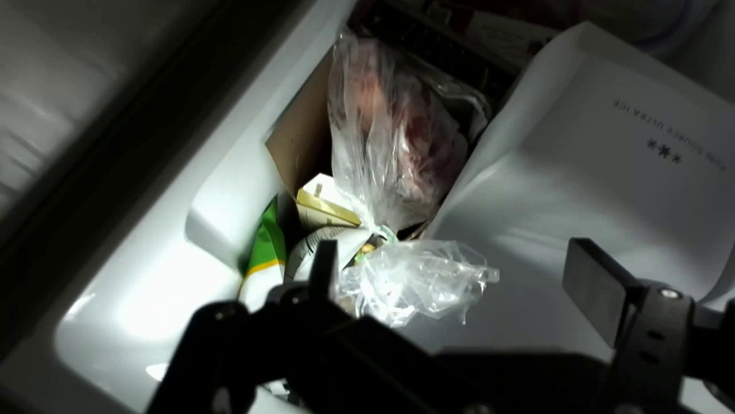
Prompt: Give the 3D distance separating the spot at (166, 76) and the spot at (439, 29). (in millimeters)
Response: Approximately 257 mm.

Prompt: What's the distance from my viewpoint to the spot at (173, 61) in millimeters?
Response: Approximately 226 mm.

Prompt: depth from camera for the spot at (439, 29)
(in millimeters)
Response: Approximately 389 mm.

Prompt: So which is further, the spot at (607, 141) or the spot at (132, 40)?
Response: The spot at (607, 141).

